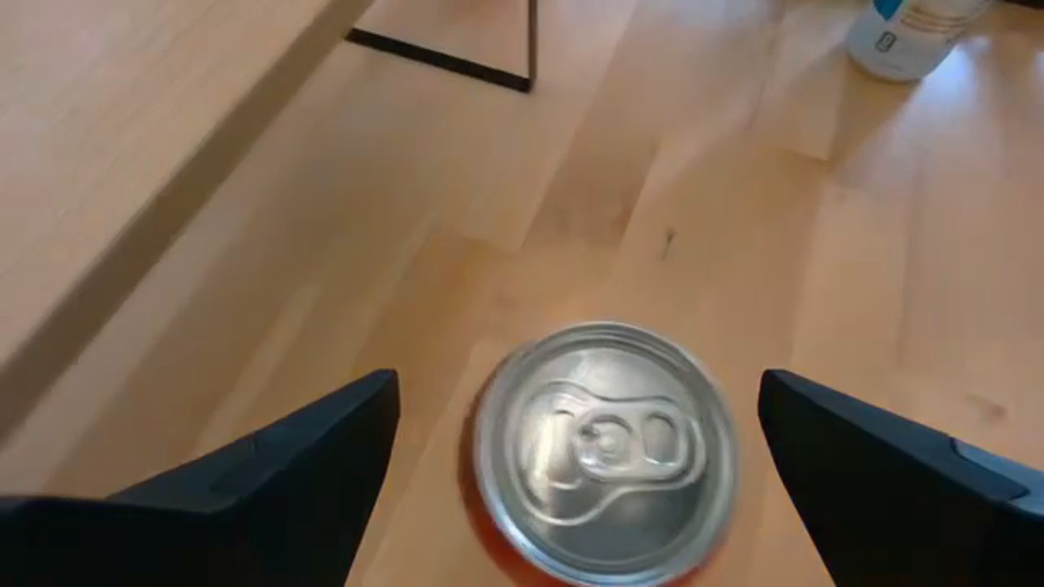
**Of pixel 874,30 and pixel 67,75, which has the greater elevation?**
pixel 67,75

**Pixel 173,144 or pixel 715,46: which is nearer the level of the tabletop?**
pixel 715,46

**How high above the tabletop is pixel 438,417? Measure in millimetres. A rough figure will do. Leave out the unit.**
0

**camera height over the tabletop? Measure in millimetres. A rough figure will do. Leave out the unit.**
234

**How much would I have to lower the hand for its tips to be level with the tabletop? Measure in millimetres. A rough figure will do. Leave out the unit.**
128

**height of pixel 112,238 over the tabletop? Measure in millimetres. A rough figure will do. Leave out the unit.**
144

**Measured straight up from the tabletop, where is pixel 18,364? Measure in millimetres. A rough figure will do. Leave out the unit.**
144

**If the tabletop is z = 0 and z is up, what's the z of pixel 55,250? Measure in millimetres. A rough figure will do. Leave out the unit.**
145

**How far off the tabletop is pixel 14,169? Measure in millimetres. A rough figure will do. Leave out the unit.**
144

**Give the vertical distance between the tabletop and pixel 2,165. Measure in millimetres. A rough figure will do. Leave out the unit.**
144

